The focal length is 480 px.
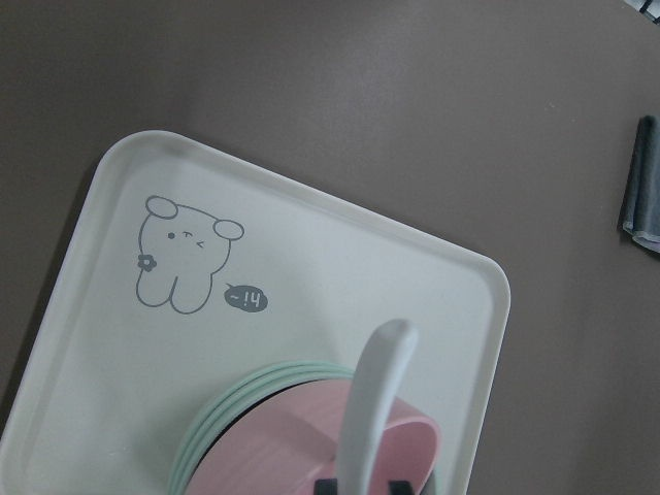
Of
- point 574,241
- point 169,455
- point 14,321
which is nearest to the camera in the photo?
point 14,321

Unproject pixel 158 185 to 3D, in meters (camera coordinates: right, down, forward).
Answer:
(-0.100, -0.038, 0.280)

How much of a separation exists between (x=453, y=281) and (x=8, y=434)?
0.970ft

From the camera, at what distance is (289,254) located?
31.3 cm

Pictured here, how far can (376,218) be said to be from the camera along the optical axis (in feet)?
1.101

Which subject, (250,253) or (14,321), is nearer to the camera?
(14,321)

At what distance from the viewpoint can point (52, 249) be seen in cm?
25.9

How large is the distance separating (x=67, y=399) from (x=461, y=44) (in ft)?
1.193

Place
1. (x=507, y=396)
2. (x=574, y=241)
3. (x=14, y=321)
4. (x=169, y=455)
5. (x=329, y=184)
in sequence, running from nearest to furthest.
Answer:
(x=14, y=321)
(x=169, y=455)
(x=329, y=184)
(x=507, y=396)
(x=574, y=241)

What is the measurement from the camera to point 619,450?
45.1 centimetres

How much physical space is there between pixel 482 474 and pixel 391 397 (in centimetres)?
25.5

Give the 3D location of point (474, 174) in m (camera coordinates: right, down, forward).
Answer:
(0.114, -0.060, 0.380)

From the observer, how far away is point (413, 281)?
35.3 centimetres

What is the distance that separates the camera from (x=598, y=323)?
0.439 meters

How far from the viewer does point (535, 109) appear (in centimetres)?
40.8

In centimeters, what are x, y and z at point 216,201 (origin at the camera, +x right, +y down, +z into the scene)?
(-7.0, -3.0, 29.4)

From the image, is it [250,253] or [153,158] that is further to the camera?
[250,253]

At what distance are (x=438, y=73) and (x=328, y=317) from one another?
0.203 metres

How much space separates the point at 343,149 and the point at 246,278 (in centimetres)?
11.2

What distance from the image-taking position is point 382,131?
0.345 metres

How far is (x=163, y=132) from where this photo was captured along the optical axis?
10.78 inches

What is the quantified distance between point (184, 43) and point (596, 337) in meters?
0.417
